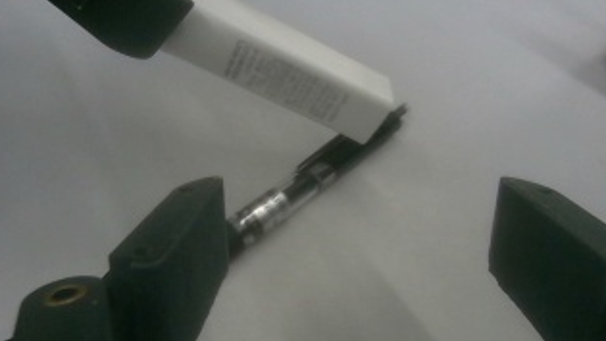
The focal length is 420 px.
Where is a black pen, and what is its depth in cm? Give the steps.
Location: (341, 153)
Opposite edges: (302, 162), (323, 189)
Apparent size = sqrt((323 - 302)^2 + (189 - 162)^2) = 34 px
Actual size ≈ 1.3 cm
Depth = focal length * actual size / apparent size = 420 * 1.3 / 34 = 16.1 cm
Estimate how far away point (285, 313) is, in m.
0.13
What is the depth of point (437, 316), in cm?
13.2
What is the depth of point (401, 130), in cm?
18.8
